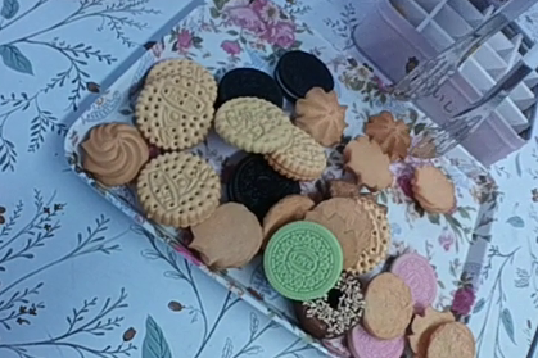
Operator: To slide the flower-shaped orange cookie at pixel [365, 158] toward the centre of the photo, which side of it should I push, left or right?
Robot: right
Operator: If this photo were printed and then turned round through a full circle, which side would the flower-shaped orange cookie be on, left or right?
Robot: right
